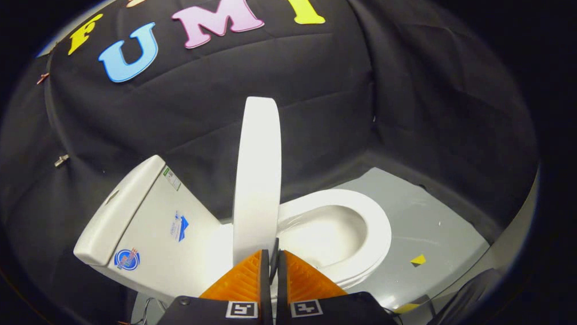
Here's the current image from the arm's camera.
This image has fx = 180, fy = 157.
Input: Compute the norm of the vector from the tank at (151,226) to point (327,82).
a) 0.952 m
b) 0.590 m
Output: a
Input: What is the distance between the camera and the tank at (151,226)?
a) 0.428 m
b) 0.285 m
Output: b
Input: Is point (290,76) at less than 0.58 m from the camera?
a) Yes
b) No
Output: b
Input: Say whether point (144,229) is located less than 0.2 m from the camera that shot this.
a) No
b) Yes
Output: a
Input: Estimate how far point (144,147) lies from point (144,229) in the physical scene.
a) 0.977 m
b) 0.443 m
c) 0.658 m
d) 0.298 m
Output: c
Input: Quick sanity check: point (327,82) more than 1.9 m out from the camera?
a) No
b) Yes
Output: a
Input: In this photo, does point (144,147) lie less than 0.3 m from the point the shot was taken from?
a) Yes
b) No
Output: b
Input: Point (153,179) and point (145,276): which is further from the camera?
a) point (153,179)
b) point (145,276)
Output: a
